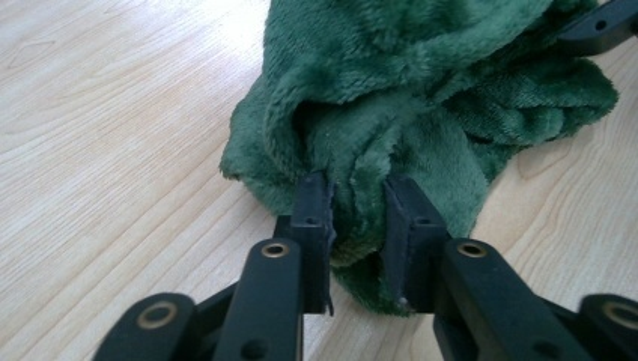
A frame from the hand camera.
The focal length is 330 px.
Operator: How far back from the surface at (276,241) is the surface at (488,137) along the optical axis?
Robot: About 6.2 centimeters further away.
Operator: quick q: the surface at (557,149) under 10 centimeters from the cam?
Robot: No.
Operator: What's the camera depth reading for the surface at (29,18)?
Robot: It's roughly 22.8 centimeters from the lens.
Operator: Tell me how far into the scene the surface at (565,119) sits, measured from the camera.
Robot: Somewhere near 14.5 centimeters.
